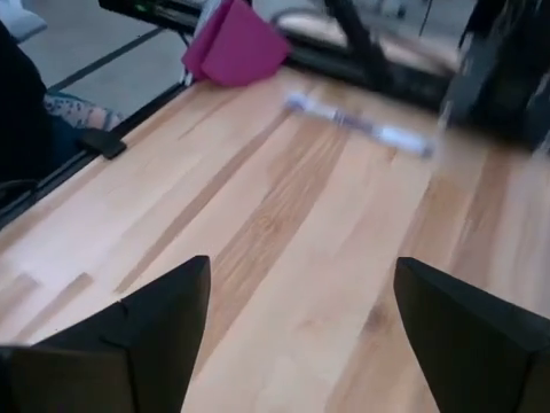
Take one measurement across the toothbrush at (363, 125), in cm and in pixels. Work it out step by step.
Actual size: about 18.5 cm
Edge pixels: (286, 99), (433, 150)
Size in the image = sqrt((433 - 286)^2 + (150 - 99)^2) = 156 px
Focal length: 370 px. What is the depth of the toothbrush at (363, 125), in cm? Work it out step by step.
Distance from the camera = focal length * actual size / size in the image = 370 * 18.5 / 156 = 43.9 cm
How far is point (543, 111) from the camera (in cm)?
41.9
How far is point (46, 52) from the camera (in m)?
2.165
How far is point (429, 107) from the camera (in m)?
0.456
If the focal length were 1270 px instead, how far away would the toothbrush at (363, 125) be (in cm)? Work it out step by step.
Distance from the camera = focal length * actual size / size in the image = 1270 * 18.5 / 156 = 150.6 cm
